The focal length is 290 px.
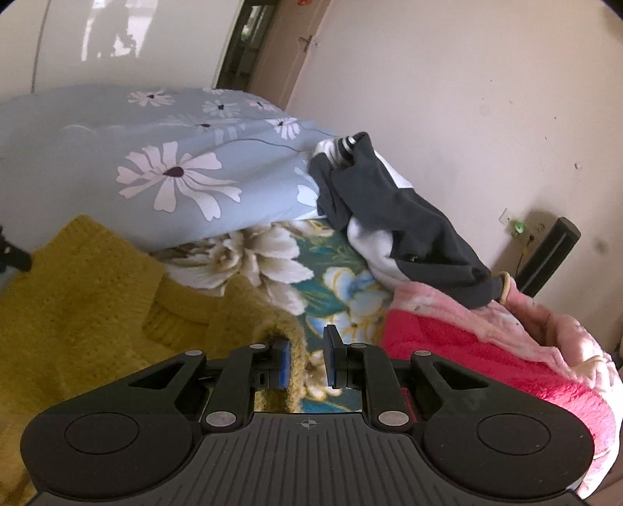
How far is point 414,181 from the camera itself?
1.648 meters

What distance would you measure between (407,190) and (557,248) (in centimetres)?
92.3

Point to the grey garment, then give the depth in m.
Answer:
(409,210), 0.455 m

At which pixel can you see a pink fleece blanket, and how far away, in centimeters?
[486, 342], 27.3 centimeters

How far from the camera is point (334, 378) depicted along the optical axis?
3.91 inches

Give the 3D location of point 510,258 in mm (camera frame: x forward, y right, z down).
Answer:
(1259, 1053, -41)

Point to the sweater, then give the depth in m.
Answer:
(78, 311), 0.207 m

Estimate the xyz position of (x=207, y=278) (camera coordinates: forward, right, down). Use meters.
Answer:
(0.344, -0.126, 0.015)

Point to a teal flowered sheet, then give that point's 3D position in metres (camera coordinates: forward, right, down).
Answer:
(338,288), at (0.411, 0.042, 0.031)

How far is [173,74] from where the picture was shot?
44.96 inches

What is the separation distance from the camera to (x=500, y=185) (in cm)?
124.7

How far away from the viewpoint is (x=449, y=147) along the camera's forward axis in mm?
1428

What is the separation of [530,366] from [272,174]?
1.511ft

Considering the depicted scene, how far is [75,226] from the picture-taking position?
0.232 m

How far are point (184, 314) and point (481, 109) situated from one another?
5.574 ft

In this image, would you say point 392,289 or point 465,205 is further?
point 465,205

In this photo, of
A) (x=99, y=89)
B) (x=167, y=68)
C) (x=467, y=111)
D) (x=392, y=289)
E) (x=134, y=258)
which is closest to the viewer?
(x=134, y=258)

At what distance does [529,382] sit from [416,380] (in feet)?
0.745

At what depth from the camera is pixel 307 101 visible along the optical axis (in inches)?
86.06

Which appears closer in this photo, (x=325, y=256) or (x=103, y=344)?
(x=103, y=344)

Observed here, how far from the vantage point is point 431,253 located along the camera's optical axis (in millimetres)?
438
